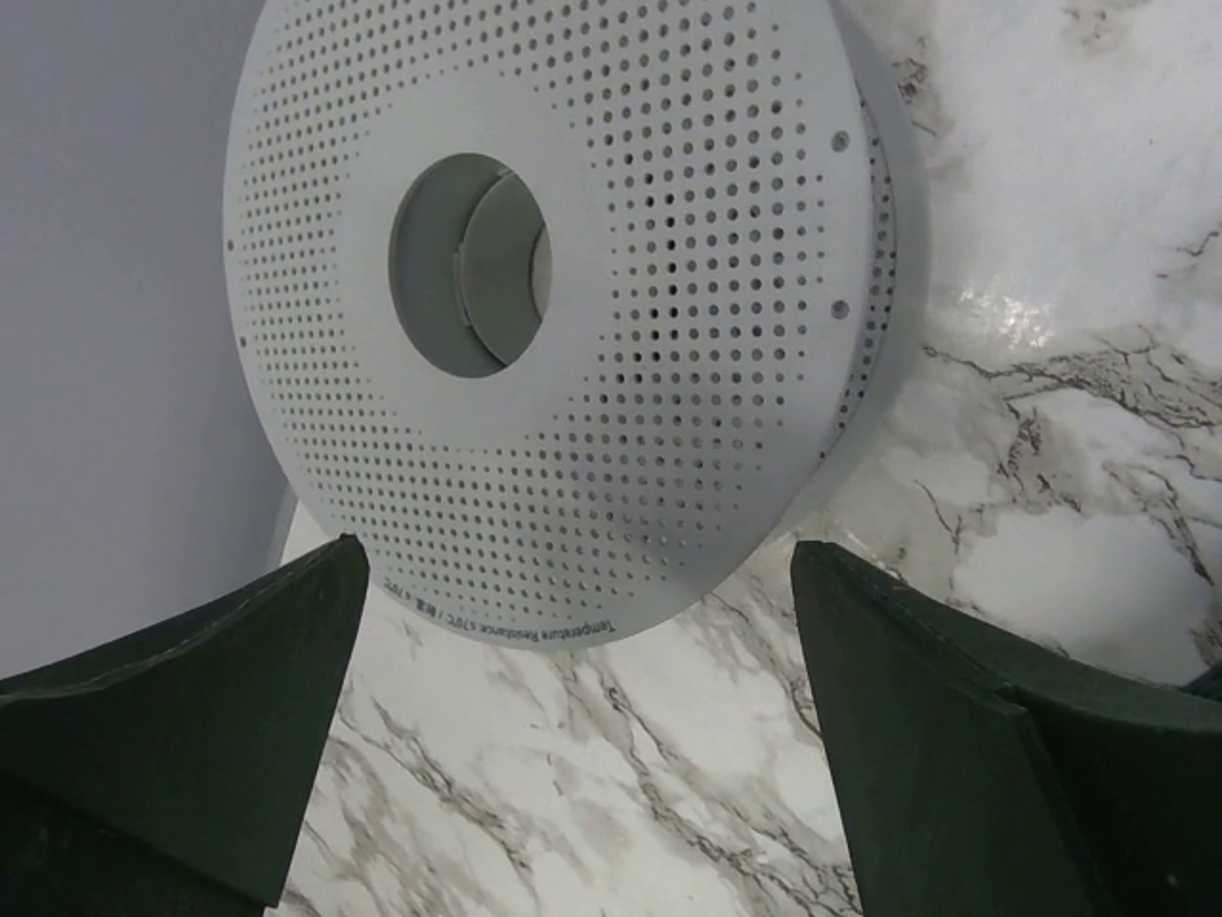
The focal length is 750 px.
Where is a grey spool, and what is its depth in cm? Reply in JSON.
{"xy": [558, 453], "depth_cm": 18.2}
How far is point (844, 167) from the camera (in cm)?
13.5
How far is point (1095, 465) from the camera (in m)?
0.18
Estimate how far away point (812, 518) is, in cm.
21.9
